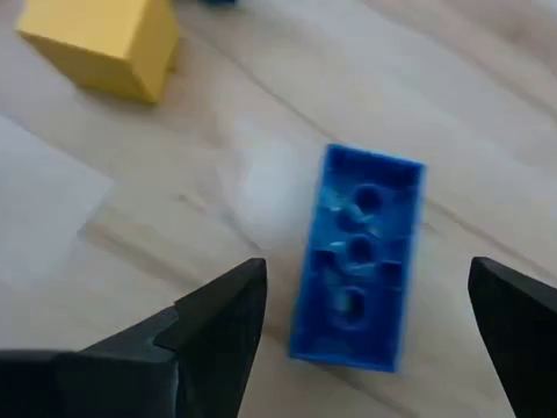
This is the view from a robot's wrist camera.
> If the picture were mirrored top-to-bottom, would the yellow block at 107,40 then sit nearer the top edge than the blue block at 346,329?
no
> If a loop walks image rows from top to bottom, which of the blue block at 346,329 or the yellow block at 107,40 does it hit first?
the yellow block
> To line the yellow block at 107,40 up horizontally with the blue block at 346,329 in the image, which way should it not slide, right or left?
left
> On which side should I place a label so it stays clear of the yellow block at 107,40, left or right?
right
